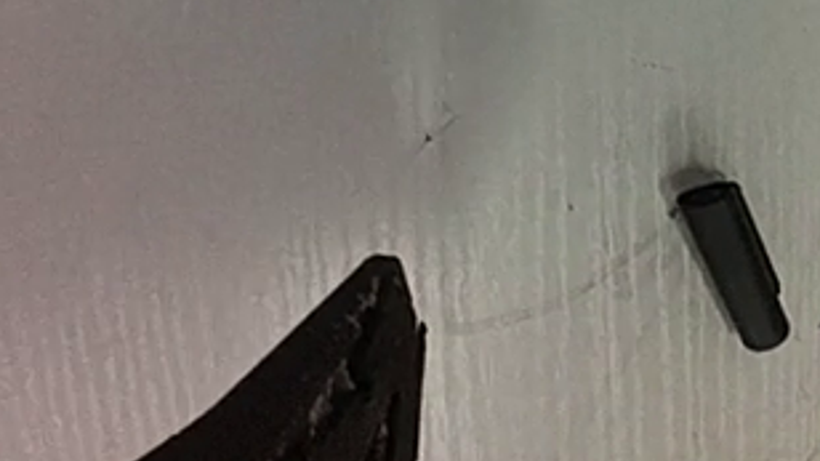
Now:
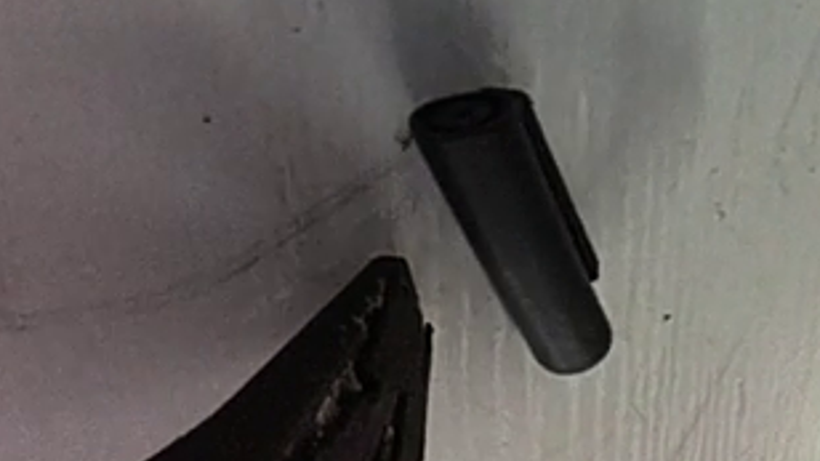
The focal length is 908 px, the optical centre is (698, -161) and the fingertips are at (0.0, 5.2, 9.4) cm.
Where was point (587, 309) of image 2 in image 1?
[775, 312]
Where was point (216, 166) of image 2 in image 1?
[574, 233]
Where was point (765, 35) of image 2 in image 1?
out of view
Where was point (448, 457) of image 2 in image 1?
[690, 416]
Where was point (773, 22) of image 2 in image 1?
out of view
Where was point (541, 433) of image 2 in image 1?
[745, 401]
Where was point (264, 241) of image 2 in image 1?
[596, 275]
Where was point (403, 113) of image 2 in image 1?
[671, 198]
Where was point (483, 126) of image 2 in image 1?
[716, 201]
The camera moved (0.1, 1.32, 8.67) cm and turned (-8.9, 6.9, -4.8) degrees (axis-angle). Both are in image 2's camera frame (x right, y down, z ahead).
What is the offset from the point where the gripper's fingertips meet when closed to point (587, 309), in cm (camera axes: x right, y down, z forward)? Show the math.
Same point in image 1: (775, 312)
Lens distortion: too large to triangulate
Depth by eye ≈ 10.2 cm
Right of the camera ≈ -1.4 cm
Down from the camera ≈ 5.8 cm
Offset = (right, down, depth) − fingertips = (-1.4, 5.8, 10.2) − (0.0, 5.2, 9.4) = (-1.4, 0.6, 0.8) cm
Is that point where the fingertips would close? yes
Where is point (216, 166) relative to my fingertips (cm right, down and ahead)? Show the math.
Same point in image 1: (574, 233)
Lens distortion: too large to triangulate
Depth by eye ≈ 8.1 cm
Right of the camera ≈ -5.0 cm
Down from the camera ≈ 3.4 cm
Offset = (right, down, depth) − fingertips = (-5.0, 3.4, 8.1) − (0.0, 5.2, 9.4) = (-5.0, -1.8, -1.3) cm
Is that point where the fingertips would close? no
